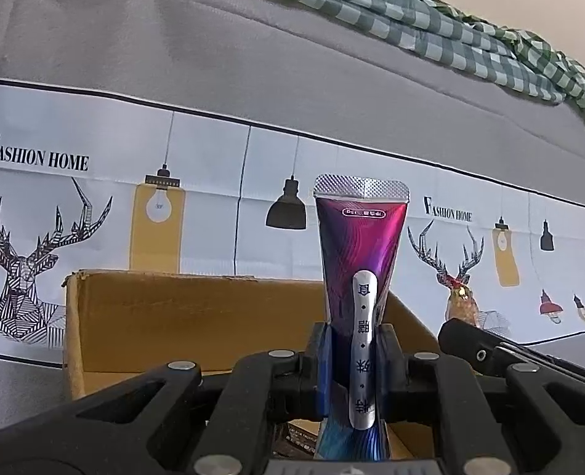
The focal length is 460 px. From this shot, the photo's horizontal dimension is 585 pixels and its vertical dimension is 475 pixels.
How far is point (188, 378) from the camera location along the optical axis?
9.1 cm

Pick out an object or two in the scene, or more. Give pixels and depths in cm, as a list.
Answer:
- open cardboard box (183, 318): 34.9 cm
- purple foil snack pouch (362, 256): 12.1 cm

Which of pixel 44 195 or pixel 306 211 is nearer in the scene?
pixel 44 195

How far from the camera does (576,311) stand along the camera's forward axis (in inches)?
32.19

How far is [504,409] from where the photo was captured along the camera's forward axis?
83mm

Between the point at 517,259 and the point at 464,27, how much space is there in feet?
1.46

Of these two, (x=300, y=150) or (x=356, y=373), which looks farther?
(x=300, y=150)

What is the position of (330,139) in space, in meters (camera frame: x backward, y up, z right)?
(-0.603, 0.131, 0.050)

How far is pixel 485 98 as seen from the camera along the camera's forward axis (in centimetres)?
75.4

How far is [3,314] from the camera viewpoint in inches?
15.05

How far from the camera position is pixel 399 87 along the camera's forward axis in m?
0.65

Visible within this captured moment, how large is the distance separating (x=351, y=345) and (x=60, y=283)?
42.2cm

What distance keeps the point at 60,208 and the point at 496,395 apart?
475 mm

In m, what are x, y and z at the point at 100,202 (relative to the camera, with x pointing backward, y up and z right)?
(-0.470, 0.036, -0.211)

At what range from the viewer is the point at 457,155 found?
2.396 feet

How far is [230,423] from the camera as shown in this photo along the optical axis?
7.4 cm

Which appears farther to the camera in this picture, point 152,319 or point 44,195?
point 44,195

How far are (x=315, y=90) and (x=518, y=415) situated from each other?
0.55m
